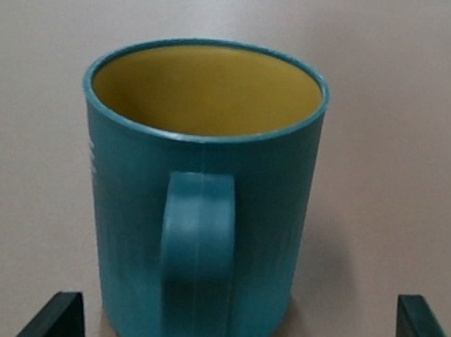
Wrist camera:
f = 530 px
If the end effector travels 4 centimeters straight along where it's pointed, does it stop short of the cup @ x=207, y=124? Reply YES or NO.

YES

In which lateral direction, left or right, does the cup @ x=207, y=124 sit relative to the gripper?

Should be left.

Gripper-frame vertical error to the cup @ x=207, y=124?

It's 4.9 centimeters up in the gripper's frame.

